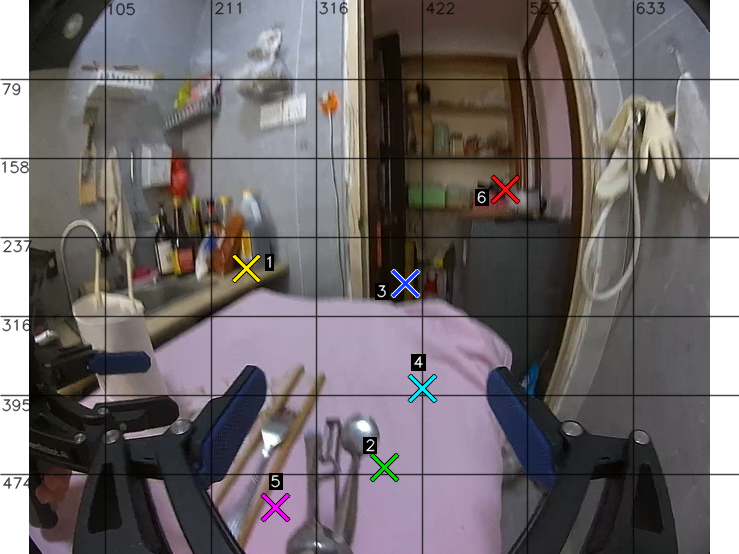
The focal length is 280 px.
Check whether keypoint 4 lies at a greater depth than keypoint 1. No.
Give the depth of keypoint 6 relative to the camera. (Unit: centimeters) Approx. 171.9 cm.
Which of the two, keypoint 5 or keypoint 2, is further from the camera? Keypoint 2.
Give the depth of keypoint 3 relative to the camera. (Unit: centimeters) Approx. 183.5 cm.
